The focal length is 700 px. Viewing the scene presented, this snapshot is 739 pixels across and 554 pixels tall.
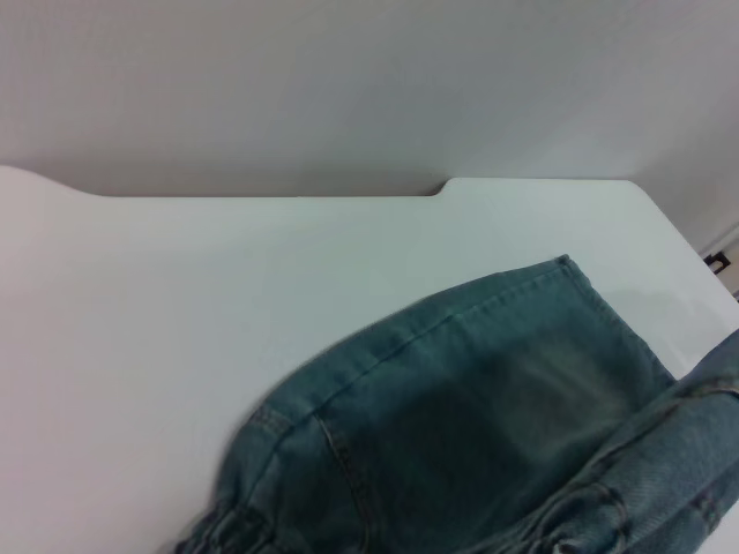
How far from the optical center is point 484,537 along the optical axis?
0.40 meters

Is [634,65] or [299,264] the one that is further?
[634,65]

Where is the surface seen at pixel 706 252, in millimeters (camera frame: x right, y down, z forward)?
(759, -61, 1567)

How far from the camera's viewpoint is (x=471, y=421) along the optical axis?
0.46 m

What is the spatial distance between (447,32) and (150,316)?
0.904 feet

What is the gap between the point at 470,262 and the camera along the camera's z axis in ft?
1.93

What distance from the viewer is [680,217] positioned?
1.21 meters

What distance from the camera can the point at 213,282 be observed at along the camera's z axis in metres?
0.42

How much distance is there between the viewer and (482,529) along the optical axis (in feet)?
1.32

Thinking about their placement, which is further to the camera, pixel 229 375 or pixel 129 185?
pixel 129 185

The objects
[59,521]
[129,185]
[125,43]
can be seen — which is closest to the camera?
[59,521]

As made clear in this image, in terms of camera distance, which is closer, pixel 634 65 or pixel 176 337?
pixel 176 337

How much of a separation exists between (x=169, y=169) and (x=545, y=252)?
1.215 ft

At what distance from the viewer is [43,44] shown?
0.34m

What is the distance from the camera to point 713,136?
0.94 metres

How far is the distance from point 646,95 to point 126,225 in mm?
551

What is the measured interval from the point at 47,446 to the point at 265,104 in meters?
0.24

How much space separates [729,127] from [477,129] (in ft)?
1.66

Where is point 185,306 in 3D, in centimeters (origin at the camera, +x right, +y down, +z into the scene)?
(-10.0, 1.5, 39.8)

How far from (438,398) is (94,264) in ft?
0.73

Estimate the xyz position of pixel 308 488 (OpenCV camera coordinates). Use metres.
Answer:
(-0.027, 0.106, 0.356)

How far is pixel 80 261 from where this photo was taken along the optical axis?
1.249 ft

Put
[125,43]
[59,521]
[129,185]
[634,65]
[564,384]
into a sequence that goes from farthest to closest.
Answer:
[634,65] > [564,384] > [129,185] > [125,43] > [59,521]
